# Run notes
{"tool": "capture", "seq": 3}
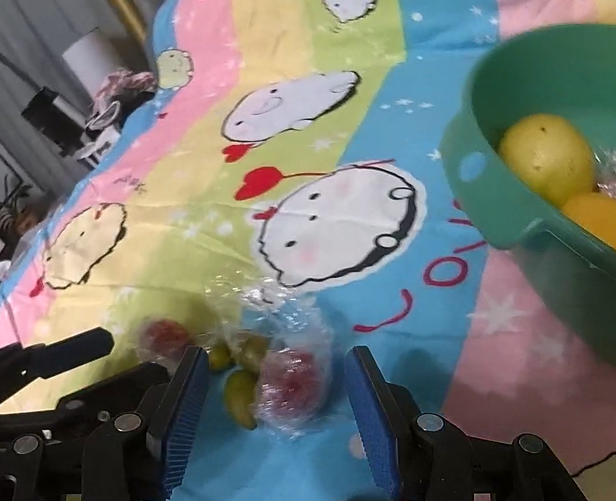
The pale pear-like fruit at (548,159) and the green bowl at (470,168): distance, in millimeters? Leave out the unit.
59

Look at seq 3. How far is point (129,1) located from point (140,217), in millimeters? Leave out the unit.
935

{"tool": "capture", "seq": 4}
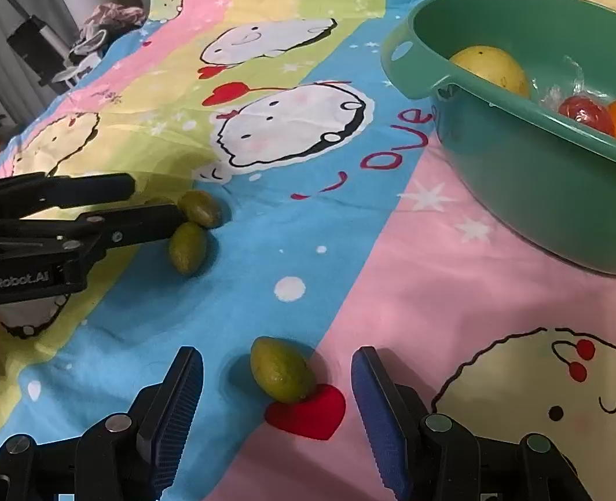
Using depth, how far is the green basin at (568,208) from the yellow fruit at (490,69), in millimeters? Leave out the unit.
95

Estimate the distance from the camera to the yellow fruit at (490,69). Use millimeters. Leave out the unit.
154

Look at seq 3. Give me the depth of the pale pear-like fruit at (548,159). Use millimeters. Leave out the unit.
133

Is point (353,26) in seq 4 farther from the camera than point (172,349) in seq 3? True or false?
true

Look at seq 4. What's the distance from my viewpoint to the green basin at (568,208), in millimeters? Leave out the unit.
102

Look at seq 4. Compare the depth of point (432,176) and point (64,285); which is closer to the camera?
point (64,285)

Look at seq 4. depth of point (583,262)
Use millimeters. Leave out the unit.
117

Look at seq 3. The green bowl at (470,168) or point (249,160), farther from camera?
point (249,160)

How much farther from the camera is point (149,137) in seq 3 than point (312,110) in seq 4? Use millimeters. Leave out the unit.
237

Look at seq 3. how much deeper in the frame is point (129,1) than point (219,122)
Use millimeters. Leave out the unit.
380

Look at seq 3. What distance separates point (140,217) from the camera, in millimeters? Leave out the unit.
328

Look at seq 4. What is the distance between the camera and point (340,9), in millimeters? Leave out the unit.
403

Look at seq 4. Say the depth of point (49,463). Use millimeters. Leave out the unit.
55

